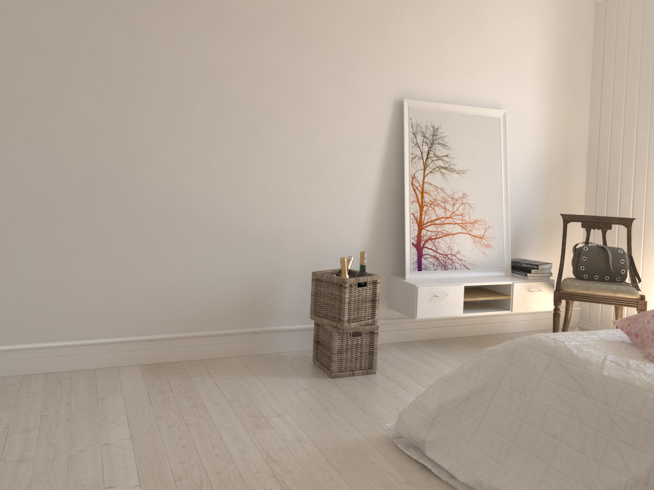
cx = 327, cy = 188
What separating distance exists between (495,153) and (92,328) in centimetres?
279

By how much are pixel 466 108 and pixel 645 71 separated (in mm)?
1306

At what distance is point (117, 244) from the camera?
9.92 ft

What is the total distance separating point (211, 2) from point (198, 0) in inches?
2.7

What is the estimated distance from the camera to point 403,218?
3.73 meters

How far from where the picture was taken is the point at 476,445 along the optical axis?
79.4 inches

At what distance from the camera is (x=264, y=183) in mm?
3339

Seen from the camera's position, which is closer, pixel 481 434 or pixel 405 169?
pixel 481 434

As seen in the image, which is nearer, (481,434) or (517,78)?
(481,434)

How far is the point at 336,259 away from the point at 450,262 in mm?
779

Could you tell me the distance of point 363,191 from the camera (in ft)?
11.8

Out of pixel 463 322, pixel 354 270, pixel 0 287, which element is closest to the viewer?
pixel 0 287

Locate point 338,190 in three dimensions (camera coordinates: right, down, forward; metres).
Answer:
(0.07, 0.01, 3.54)

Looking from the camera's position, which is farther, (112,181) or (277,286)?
(277,286)

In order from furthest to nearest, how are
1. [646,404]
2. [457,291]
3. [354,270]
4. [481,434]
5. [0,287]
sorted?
1. [457,291]
2. [354,270]
3. [0,287]
4. [481,434]
5. [646,404]

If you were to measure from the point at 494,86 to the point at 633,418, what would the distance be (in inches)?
109

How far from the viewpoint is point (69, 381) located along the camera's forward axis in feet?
9.17

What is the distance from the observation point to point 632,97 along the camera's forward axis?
4.04 meters

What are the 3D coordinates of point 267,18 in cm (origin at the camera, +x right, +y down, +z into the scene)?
(-35, -100, 331)

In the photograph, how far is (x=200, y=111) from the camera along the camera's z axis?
3173 mm

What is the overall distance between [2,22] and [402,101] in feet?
7.55

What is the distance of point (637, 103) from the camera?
158 inches

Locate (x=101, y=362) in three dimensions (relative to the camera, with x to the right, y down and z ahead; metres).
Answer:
(-1.20, 0.92, 2.99)
